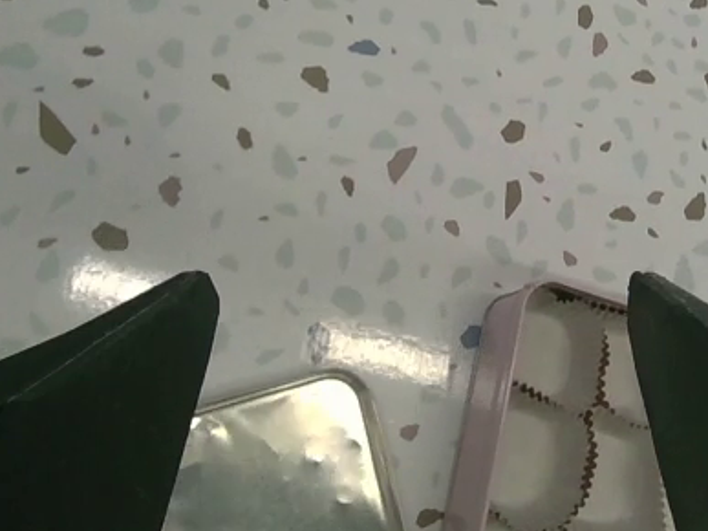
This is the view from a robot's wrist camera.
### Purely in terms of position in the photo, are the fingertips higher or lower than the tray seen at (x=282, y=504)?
higher

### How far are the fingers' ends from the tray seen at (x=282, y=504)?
10.5 inches

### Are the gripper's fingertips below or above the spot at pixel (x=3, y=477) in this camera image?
above

